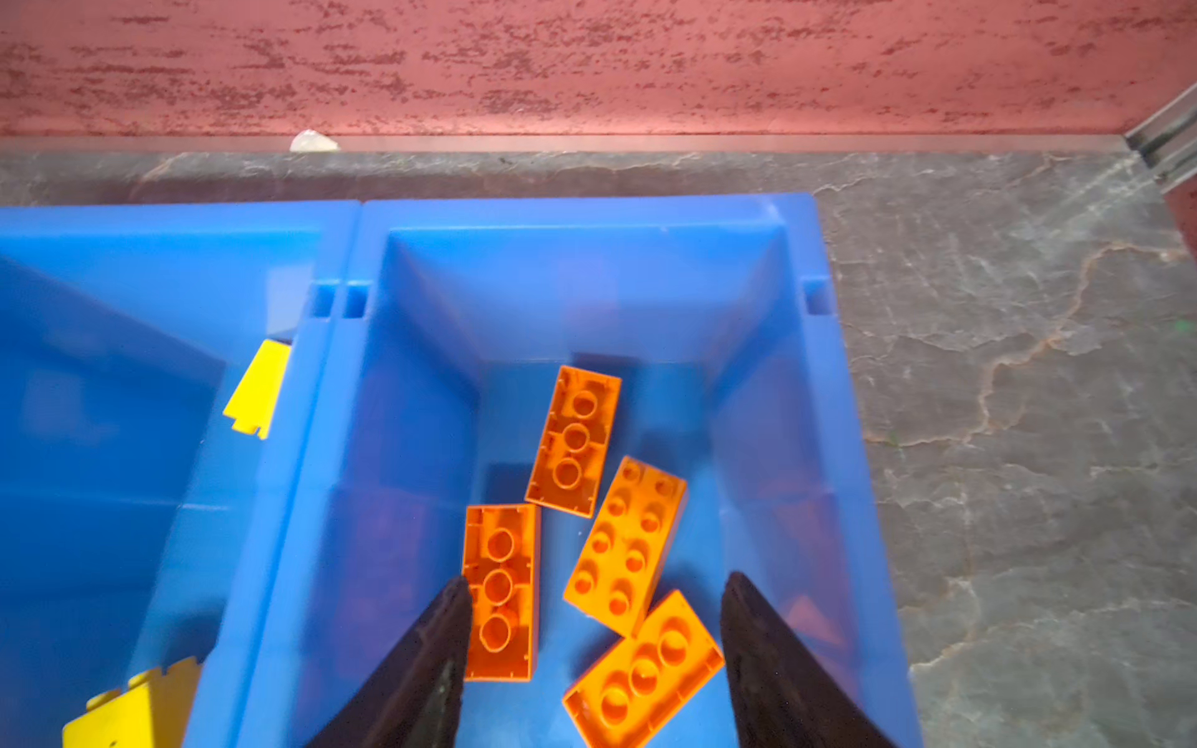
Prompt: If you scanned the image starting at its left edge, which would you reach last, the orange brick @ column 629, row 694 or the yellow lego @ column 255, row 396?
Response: the orange brick

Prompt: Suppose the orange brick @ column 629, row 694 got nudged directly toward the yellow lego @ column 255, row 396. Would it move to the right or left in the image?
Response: left

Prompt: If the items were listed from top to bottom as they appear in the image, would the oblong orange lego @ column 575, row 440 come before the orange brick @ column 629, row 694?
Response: yes

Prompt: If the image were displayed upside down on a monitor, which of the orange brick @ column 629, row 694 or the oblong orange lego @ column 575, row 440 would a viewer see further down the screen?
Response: the oblong orange lego

